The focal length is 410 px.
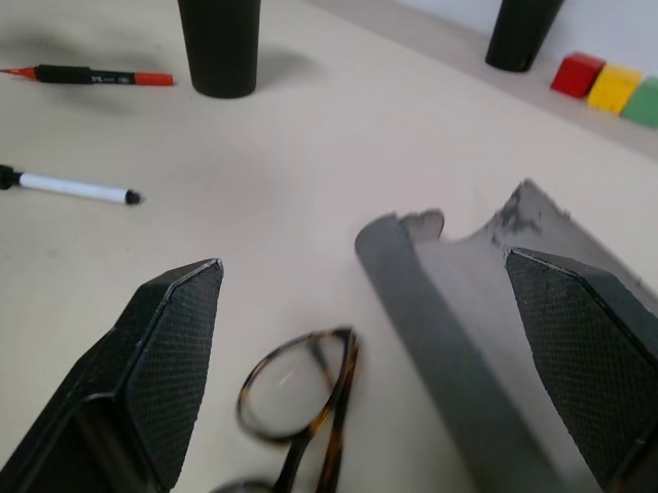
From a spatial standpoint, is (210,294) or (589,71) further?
(589,71)

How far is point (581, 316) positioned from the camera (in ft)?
0.238

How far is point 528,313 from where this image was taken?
9.2cm

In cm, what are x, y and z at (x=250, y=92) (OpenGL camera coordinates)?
(-7.1, 14.8, -38.9)

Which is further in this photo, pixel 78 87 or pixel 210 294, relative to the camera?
pixel 78 87

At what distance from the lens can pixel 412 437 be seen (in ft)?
0.541

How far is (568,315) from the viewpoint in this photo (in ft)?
0.251

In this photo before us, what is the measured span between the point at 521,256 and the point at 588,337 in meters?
0.028

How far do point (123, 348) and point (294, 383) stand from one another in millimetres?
125

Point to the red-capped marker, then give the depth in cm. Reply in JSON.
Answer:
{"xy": [98, 75], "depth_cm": 36.9}

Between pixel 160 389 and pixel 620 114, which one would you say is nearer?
pixel 160 389

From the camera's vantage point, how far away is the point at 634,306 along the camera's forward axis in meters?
0.068

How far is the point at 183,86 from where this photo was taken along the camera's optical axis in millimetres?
389

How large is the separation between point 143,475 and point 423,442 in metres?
0.130

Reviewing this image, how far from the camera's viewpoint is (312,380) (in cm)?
18.0

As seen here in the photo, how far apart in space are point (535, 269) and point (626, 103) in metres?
0.496

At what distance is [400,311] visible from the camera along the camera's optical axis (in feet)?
0.656

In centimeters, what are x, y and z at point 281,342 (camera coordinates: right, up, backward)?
(-2.0, -4.6, -19.2)
